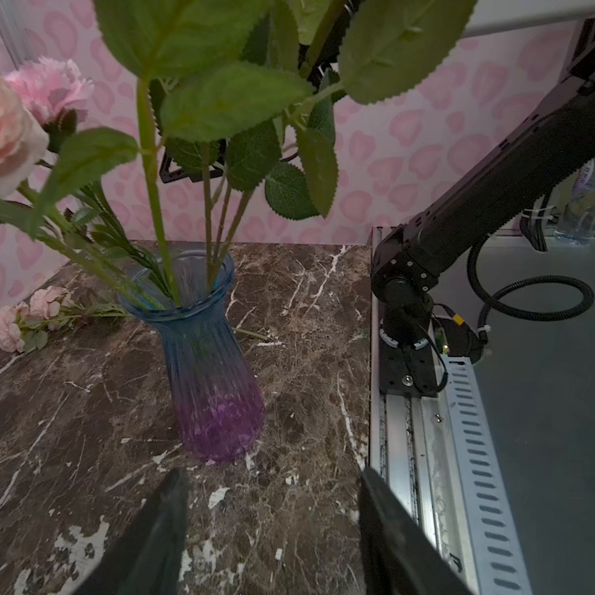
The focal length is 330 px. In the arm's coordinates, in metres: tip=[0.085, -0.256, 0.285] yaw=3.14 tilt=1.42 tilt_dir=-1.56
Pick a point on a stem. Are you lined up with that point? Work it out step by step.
Stem: at (145, 112)
Where the gripper would land if lowered straight down: below the picture
Gap right in the picture ≈ -0.045 m
Gap up in the picture ≈ 0.113 m
Picture right, in the arm's axes = (cos(yaw), sin(yaw)) = (cos(3.14), sin(3.14)) = (-1.000, 0.002)
Picture up, in the arm's axes = (-sin(yaw), cos(yaw)) = (-0.002, -1.000)
Move = gap right · picture right + gap up · picture up = -0.045 · (-1.000, 0.002) + 0.113 · (-0.002, -1.000) = (0.045, -0.113) m
Goal = tip + move = (0.085, -0.256) + (0.045, -0.113) = (0.130, -0.369) m
Distance to move = √(0.045² + (-0.113)²) = 0.122 m
Lined up (within 0.02 m)? 0.122 ≥ 0.02, so no
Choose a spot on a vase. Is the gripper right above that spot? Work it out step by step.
Vase: at (214, 387)
Where the gripper would land if lowered straight down: below the picture
Gap right in the picture ≈ -0.074 m
Gap up in the picture ≈ 0.172 m
Picture right, in the arm's axes = (cos(yaw), sin(yaw)) = (cos(3.14), sin(3.14)) = (-1.000, 0.002)
Picture up, in the arm's axes = (-sin(yaw), cos(yaw)) = (-0.002, -1.000)
Move = gap right · picture right + gap up · picture up = -0.074 · (-1.000, 0.002) + 0.172 · (-0.002, -1.000) = (0.074, -0.172) m
Goal = tip + move = (0.085, -0.256) + (0.074, -0.172) = (0.159, -0.428) m
Distance to move = √(0.074² + (-0.172)²) = 0.187 m
Lined up (within 0.02 m)? 0.187 ≥ 0.02, so no
